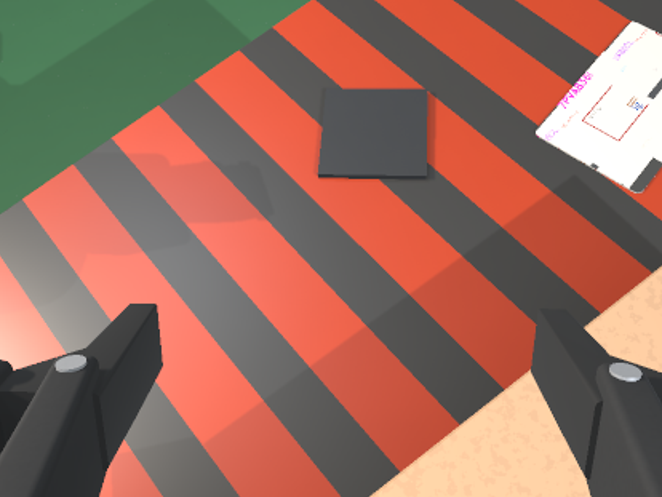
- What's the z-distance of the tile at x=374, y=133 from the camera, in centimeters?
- 30.8cm
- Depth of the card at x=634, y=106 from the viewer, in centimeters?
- 30.4cm
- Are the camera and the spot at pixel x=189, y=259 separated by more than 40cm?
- No
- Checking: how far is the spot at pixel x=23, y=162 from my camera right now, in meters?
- 1.233m
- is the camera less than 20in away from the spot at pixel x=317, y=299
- Yes
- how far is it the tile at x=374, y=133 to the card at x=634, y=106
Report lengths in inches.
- 4.8in
